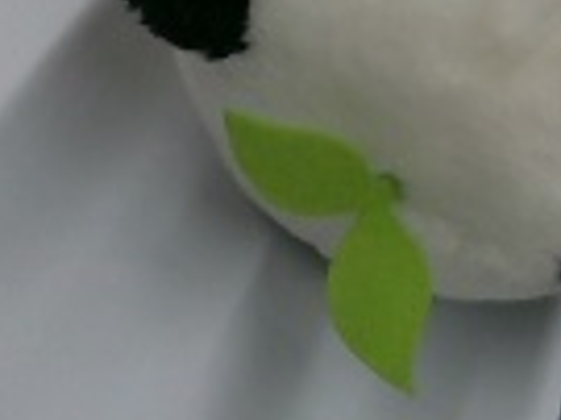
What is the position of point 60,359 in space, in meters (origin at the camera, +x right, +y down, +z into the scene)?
(-0.047, 0.032, 0.189)

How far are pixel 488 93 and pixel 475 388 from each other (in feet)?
0.274

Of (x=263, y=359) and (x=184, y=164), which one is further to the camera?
(x=184, y=164)

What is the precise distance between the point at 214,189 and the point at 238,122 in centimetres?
6.7

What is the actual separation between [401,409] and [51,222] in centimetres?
9.0

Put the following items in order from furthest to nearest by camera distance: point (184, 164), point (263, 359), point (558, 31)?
point (184, 164) > point (263, 359) > point (558, 31)

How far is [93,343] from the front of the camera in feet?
0.634

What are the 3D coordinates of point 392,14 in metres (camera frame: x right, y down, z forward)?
(0.017, -0.031, 0.156)

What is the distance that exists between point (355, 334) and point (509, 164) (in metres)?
0.039

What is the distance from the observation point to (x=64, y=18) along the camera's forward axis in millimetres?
246

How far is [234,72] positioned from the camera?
174 millimetres

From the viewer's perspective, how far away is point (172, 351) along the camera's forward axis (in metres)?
0.198

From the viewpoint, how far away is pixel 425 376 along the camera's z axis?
0.213 metres

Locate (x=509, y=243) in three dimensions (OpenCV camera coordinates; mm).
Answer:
(39, 6, 172)

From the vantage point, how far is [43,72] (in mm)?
233

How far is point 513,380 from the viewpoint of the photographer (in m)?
0.219

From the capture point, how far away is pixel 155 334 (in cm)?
19.9

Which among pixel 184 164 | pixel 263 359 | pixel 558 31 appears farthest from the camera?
pixel 184 164

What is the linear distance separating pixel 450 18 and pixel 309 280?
8.2 cm

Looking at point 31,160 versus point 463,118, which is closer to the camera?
point 463,118

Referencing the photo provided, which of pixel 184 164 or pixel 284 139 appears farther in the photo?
pixel 184 164

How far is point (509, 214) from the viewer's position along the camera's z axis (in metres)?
0.166

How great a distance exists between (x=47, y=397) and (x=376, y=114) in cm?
8.7
